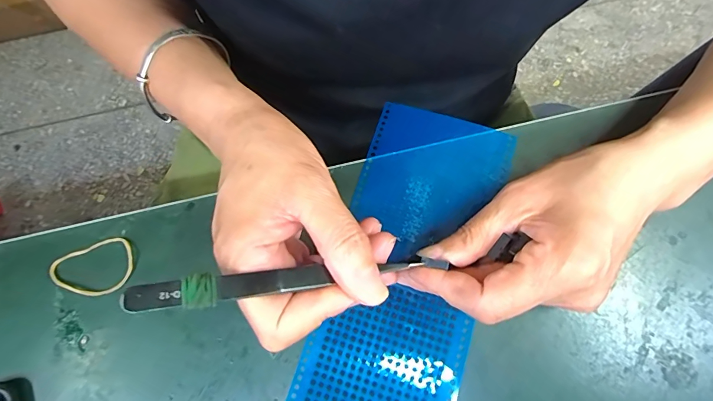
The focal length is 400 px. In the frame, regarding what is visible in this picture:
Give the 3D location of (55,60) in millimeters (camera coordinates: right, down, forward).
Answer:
(-864, -403, 1148)

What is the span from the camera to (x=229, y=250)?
170mm

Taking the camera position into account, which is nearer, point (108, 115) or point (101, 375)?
point (101, 375)

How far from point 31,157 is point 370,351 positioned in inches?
48.60

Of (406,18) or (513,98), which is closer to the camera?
(406,18)

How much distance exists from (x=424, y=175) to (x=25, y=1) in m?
1.247

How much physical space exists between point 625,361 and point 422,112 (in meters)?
0.190

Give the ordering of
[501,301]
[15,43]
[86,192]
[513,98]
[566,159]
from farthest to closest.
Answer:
[15,43]
[86,192]
[513,98]
[566,159]
[501,301]

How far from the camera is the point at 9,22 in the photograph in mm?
1063

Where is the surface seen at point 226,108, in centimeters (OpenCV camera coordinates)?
(-6.9, -4.9, 21.3)

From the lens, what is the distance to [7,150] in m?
1.082

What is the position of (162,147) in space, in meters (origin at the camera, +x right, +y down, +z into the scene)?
(-0.522, -0.144, 1.075)

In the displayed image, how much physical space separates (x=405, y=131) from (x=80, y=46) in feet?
4.199

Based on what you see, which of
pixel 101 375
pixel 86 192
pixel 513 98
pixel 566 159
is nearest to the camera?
pixel 566 159

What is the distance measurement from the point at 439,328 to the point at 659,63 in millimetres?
1305

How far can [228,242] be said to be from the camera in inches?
6.75

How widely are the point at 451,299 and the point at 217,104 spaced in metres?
0.158

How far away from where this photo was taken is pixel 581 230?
0.177 m

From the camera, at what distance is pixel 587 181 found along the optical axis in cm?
19.1

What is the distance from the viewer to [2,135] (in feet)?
3.610

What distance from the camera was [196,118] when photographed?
0.734ft

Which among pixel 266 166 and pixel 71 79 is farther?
pixel 71 79

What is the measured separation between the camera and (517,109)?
18.39 inches
